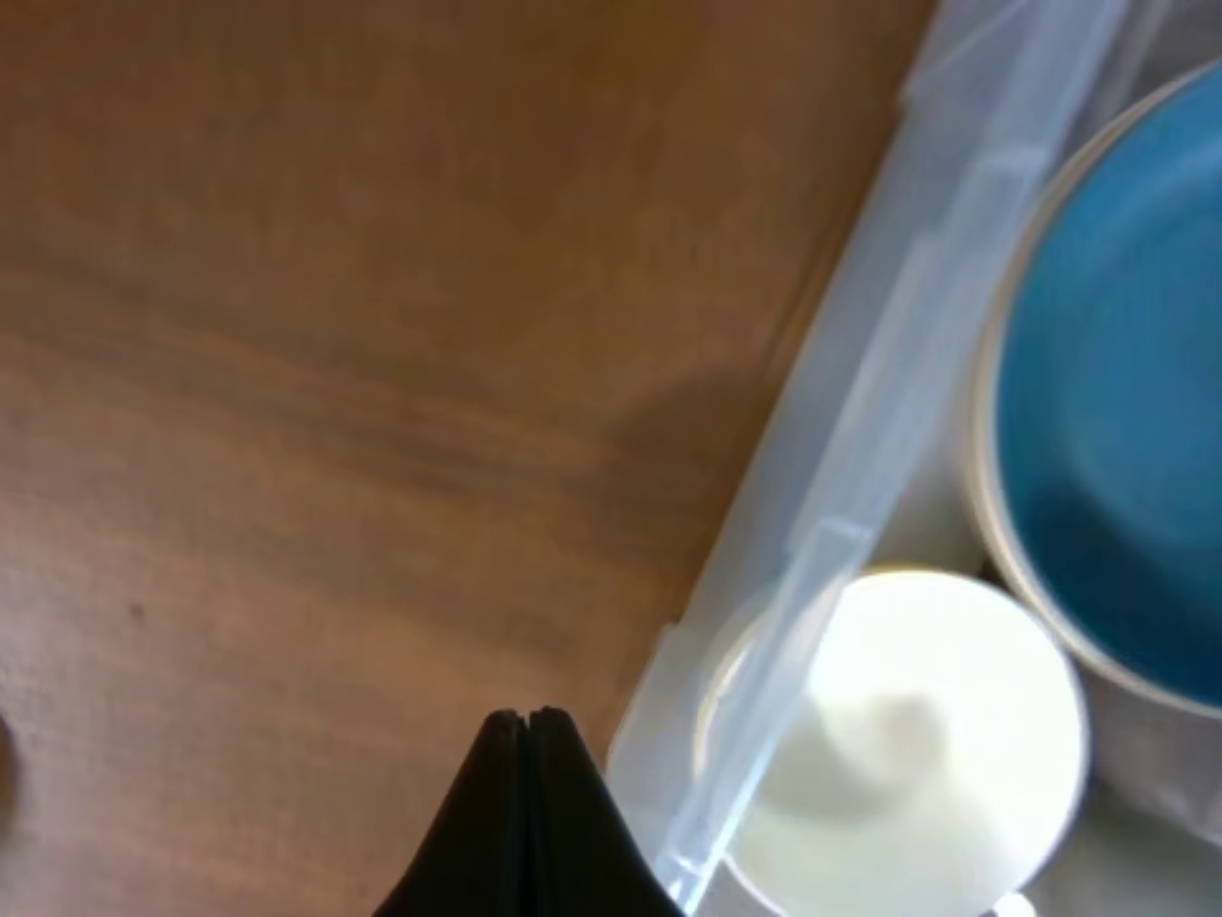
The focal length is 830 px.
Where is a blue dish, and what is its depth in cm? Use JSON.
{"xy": [1172, 411], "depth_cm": 27.8}
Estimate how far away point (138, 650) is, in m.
0.31
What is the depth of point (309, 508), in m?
0.30
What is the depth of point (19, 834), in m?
0.31
